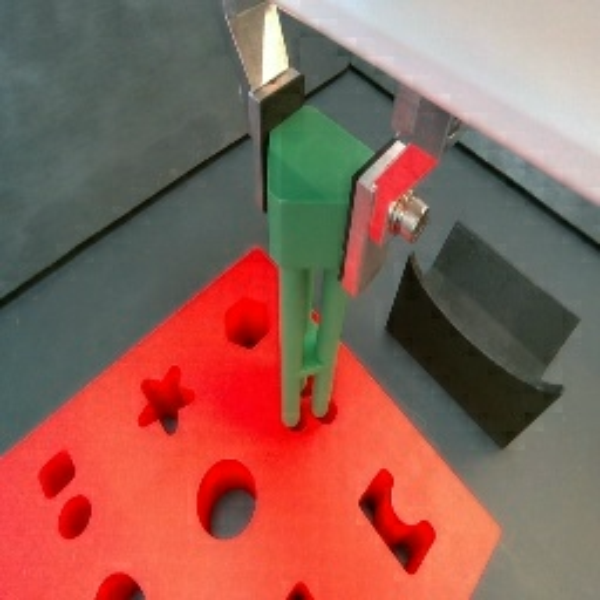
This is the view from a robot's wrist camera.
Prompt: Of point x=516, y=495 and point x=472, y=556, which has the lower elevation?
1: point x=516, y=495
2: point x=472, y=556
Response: 1: point x=516, y=495

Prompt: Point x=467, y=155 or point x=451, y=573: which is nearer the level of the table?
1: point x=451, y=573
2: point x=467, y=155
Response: 2: point x=467, y=155

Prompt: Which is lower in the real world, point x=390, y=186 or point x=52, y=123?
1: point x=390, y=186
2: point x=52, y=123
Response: 2: point x=52, y=123

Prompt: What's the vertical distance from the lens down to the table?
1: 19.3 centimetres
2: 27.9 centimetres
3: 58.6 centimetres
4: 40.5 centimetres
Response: 2: 27.9 centimetres

